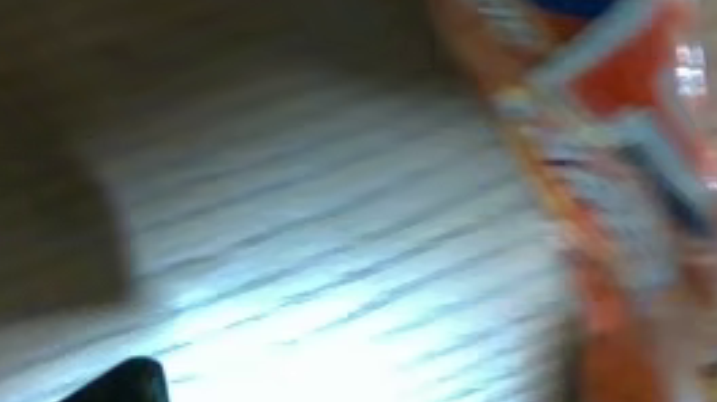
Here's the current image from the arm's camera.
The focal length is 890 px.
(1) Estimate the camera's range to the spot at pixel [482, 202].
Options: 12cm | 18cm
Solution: 12cm
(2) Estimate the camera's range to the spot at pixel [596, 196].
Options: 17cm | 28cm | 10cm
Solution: 10cm
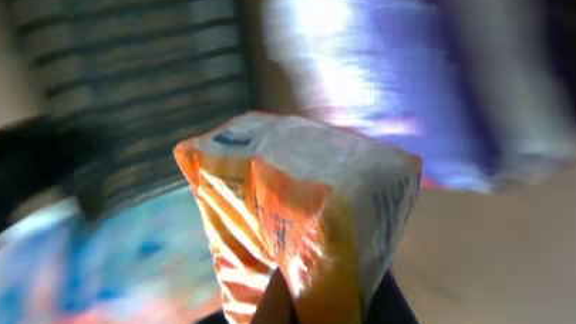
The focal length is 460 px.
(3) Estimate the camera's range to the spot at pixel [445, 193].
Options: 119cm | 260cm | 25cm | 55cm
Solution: 25cm
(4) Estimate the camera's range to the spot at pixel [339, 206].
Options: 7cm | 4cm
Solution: 7cm
